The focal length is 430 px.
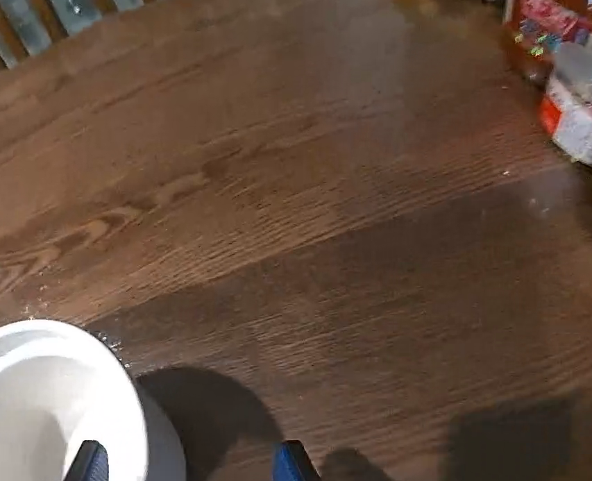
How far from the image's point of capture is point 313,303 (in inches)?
6.83

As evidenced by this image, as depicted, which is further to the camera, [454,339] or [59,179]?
[59,179]

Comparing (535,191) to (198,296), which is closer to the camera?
(198,296)

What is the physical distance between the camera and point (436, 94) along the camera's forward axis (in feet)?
0.81

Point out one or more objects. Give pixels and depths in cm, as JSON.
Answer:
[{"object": "small white bowl", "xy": [27, 428], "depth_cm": 11.6}]

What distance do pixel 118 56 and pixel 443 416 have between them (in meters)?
0.33

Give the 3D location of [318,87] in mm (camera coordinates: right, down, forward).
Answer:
(18, -94, 252)

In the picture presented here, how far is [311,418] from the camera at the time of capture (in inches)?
5.81

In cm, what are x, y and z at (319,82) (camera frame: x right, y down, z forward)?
(1.9, -9.8, 25.5)

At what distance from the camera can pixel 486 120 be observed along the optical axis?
0.764 ft

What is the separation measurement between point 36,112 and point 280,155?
20.2 cm

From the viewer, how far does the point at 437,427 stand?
0.14 m

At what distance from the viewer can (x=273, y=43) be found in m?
0.29

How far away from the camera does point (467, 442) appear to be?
5.50 inches

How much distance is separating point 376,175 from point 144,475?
170 millimetres

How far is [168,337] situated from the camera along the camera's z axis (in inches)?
6.62

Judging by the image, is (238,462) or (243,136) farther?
(243,136)

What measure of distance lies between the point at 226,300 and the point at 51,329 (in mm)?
81
